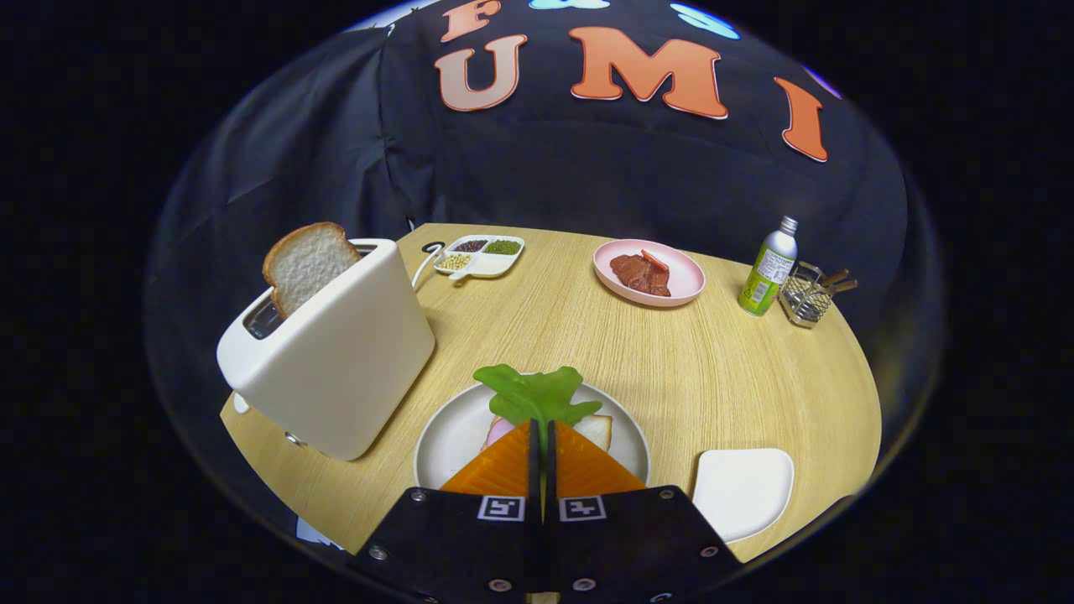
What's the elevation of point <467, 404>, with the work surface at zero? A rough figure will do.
Approximately 19 mm.
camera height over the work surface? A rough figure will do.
Approximately 265 mm.
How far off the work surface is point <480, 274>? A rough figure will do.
Approximately 15 mm.
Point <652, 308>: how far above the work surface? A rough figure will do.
Approximately 0 mm.
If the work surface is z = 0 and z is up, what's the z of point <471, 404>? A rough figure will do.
Approximately 17 mm.
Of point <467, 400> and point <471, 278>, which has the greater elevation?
Point <467, 400>.
